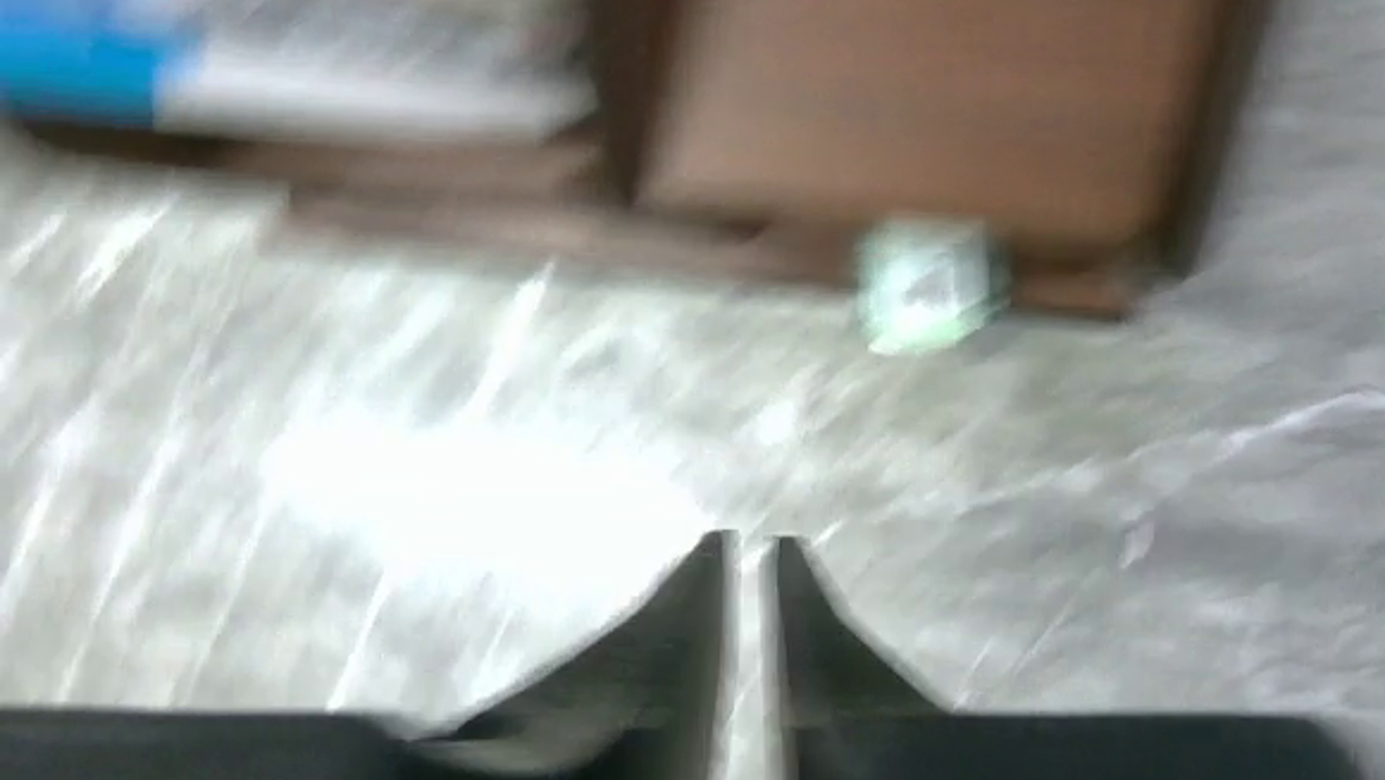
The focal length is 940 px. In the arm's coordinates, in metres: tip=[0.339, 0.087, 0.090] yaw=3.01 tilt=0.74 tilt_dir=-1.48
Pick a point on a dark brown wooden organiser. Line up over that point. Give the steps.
Dark brown wooden organiser: pixel (849, 48)
Where the gripper would land: (825, 464)
Gap right in the picture ≈ 0.017 m
Gap up in the picture ≈ 0.073 m
Picture right, in the arm's axes = (cos(yaw), sin(yaw)) = (cos(3.01), sin(3.01)) = (-0.991, 0.131)
Picture up, in the arm's axes = (-sin(yaw), cos(yaw)) = (-0.131, -0.991)
Move = gap right × picture right + gap up × picture up = 0.017 × (-0.991, 0.131) + 0.073 × (-0.131, -0.991) = (-0.026, -0.070) m
Goal = tip + move = (0.339, 0.087) + (-0.026, -0.070) = (0.313, 0.017) m
Length of the move = √((-0.026)² + (-0.070)²) = 0.075 m
Lined up to begin with (within 0.02 m)? 0.075 ≥ 0.02, so no
